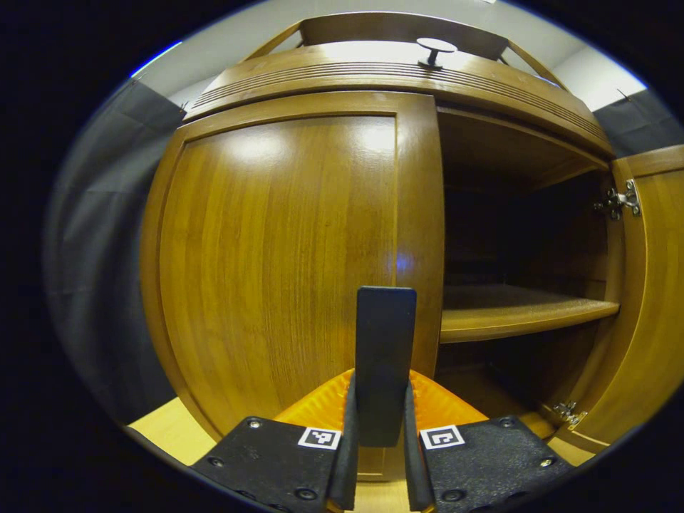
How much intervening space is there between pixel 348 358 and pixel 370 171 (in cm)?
15.5

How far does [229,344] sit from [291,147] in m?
0.187

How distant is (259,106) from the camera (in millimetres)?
162

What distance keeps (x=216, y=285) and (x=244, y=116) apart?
0.174 meters

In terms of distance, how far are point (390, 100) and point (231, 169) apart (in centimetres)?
14.5

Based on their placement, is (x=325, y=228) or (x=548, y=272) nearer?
(x=325, y=228)

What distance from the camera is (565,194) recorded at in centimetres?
21.0

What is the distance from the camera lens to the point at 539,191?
0.279 m

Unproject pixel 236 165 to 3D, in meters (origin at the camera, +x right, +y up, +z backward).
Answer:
(-0.089, 0.082, -0.160)

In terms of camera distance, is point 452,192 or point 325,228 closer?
point 325,228

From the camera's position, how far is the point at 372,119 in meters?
0.152

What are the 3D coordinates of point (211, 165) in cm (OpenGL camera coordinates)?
(-12.0, 8.9, -16.3)

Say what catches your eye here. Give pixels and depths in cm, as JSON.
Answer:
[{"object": "brown wooden shoe cabinet", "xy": [283, 241], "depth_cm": 16.1}]

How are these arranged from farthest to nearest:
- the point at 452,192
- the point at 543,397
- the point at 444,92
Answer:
the point at 452,192 > the point at 543,397 > the point at 444,92

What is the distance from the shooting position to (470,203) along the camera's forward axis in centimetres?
43.6

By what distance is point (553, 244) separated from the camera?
0.254 m

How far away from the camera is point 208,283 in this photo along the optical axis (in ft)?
0.555

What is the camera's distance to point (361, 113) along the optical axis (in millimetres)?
151
